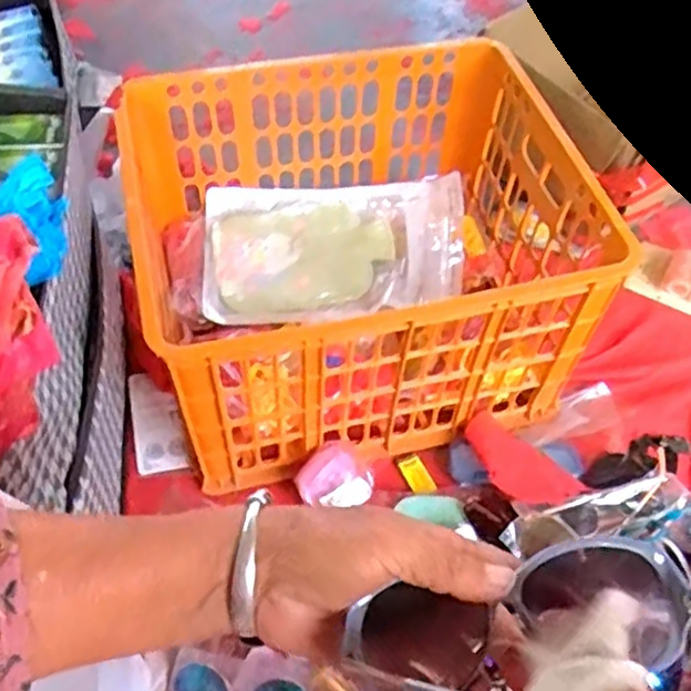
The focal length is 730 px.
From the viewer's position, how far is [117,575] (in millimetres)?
297

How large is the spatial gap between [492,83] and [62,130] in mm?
522

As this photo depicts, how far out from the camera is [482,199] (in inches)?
40.87

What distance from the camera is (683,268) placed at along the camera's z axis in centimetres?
106.3

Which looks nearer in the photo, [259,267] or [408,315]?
[408,315]

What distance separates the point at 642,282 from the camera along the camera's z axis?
1.06 metres

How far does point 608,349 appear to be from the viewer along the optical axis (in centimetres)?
98.2

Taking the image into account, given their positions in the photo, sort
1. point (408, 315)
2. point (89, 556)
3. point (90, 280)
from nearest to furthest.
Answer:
point (89, 556), point (408, 315), point (90, 280)

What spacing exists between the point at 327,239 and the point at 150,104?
27.0 centimetres

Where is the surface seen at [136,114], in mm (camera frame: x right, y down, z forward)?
(-243, -269, 852)

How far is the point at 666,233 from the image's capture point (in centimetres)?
110.8

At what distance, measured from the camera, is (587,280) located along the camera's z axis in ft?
2.31

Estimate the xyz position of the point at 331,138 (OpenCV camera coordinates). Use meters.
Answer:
(-0.019, -0.276, 0.978)

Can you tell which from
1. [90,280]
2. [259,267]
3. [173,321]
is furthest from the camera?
[259,267]

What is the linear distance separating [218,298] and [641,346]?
22.26 inches

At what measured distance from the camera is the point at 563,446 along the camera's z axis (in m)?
0.88

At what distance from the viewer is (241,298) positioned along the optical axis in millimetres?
919

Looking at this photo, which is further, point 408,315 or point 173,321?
point 173,321

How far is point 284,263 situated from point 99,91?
63.7cm

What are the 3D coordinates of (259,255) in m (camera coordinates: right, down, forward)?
(-0.113, -0.119, 0.964)

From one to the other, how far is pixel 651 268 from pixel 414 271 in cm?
39.2

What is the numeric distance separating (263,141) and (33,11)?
1.957 ft

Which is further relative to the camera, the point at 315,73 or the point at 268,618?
the point at 315,73
